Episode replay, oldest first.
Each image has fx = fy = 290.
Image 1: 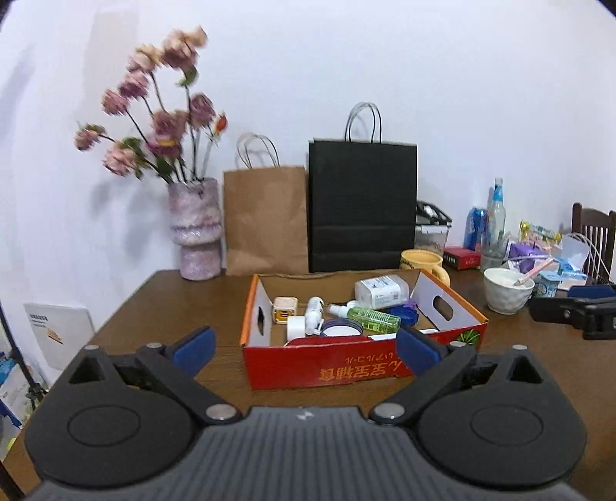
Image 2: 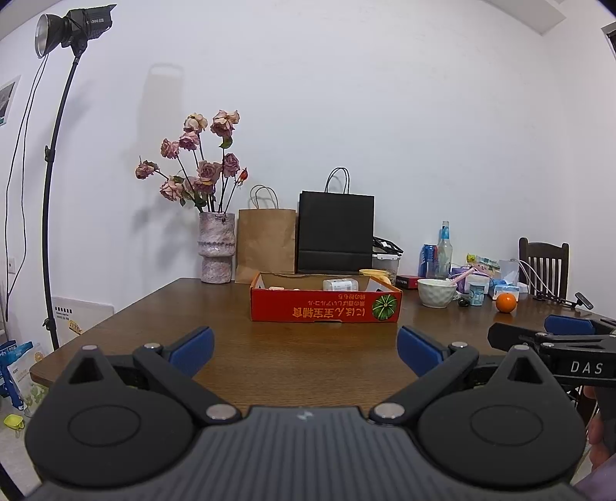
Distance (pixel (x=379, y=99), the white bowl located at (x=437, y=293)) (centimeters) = 81
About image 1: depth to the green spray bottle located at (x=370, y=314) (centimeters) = 45
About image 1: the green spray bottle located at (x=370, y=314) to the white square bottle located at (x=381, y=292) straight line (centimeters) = 5
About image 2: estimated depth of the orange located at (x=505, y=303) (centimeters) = 66
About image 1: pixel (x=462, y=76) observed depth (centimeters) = 65
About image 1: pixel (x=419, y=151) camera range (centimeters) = 72
